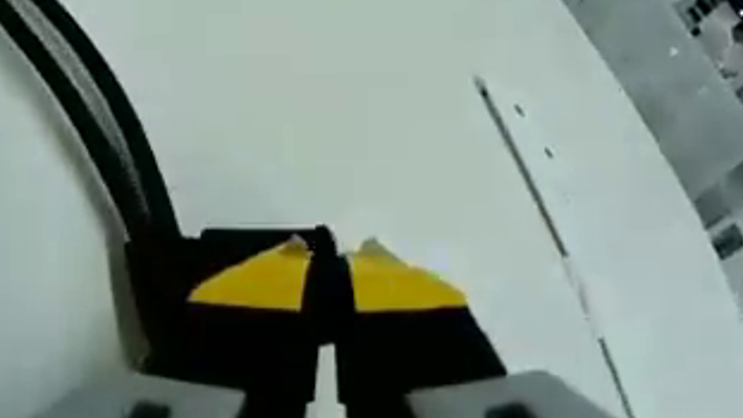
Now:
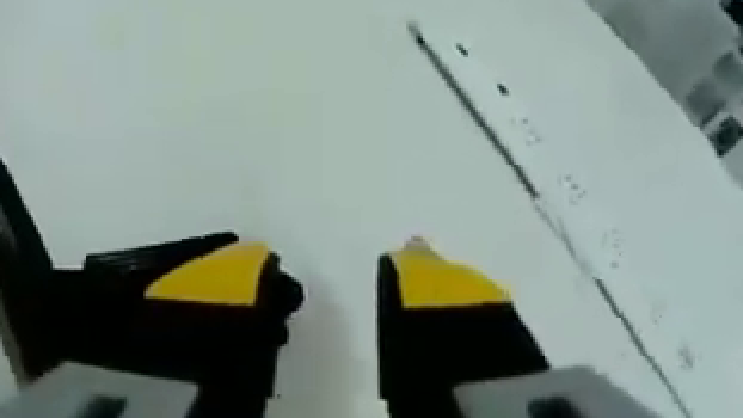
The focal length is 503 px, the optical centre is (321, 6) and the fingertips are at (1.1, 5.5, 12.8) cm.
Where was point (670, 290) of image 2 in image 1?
[658, 365]
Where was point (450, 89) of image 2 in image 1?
[505, 144]
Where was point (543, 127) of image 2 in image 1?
[575, 193]
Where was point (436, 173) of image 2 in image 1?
[488, 216]
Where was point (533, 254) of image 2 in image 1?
[551, 303]
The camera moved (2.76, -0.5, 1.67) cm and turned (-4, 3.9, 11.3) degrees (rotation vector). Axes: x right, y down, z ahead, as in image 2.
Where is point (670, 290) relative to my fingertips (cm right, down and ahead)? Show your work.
Match in image 1: (658, 365)
Lens distortion: too large to triangulate
Depth by eye ≈ 21.1 cm
Right of the camera ≈ 20.9 cm
Down from the camera ≈ 17.0 cm
Offset = (right, down, depth) − fingertips = (20.9, 17.0, 21.1) − (1.1, 5.5, 12.8) = (19.8, 11.5, 8.3) cm
If I closed now, would that point be between the fingertips? no
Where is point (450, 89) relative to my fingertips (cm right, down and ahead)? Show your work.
Match in image 1: (505, 144)
Lens distortion: too large to triangulate
Depth by eye ≈ 25.7 cm
Right of the camera ≈ 6.8 cm
Down from the camera ≈ 4.4 cm
Offset = (right, down, depth) − fingertips = (6.8, 4.4, 25.7) − (1.1, 5.5, 12.8) = (5.7, -1.1, 12.9) cm
If I closed now, would that point be between the fingertips? no
